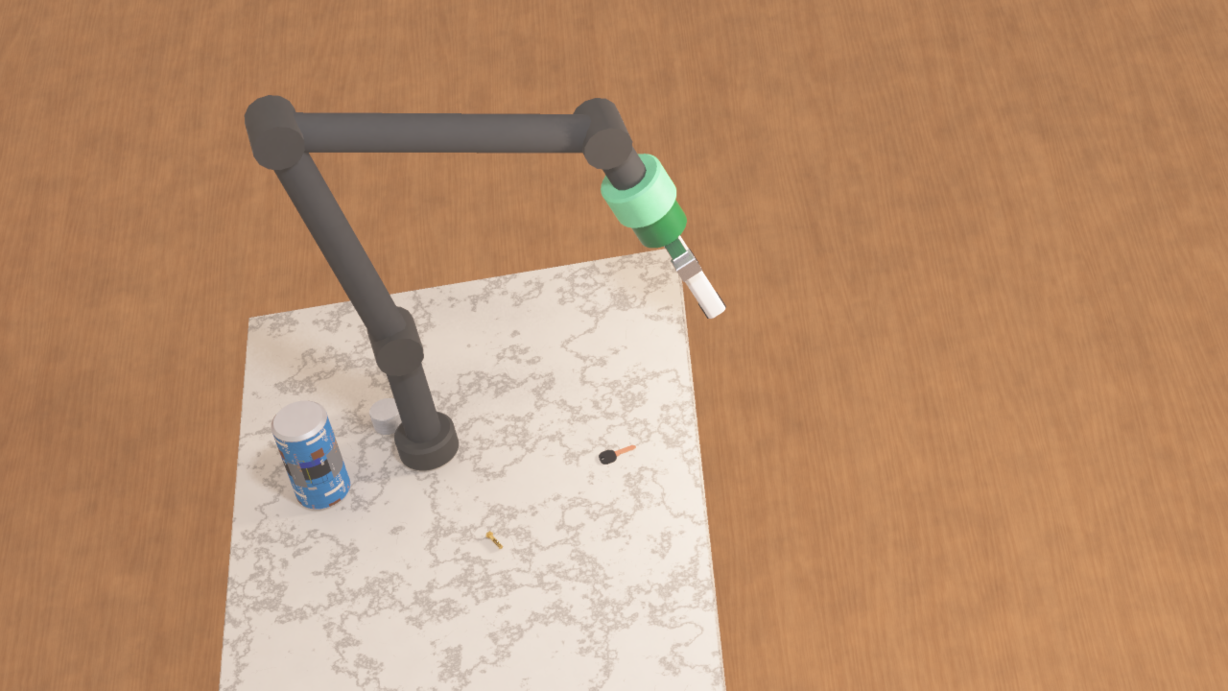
The cylinder at (x=385, y=416) lies at roughly 307 centimetres from the camera.
The actual distance between the key at (x=613, y=455) and the can at (x=311, y=455) is close to 35 centimetres.
Measured from the camera, the key at (x=613, y=455) is 299 centimetres away.
Straight-line distance, pixel (x=408, y=285) to pixel (x=1170, y=382): 132 centimetres.
The distance from the camera to the can at (x=311, y=455) is 295 centimetres.
The depth of pixel (x=303, y=99) is 492 centimetres.
As for pixel (x=781, y=367) and pixel (x=413, y=130), the farther away is pixel (x=781, y=367).
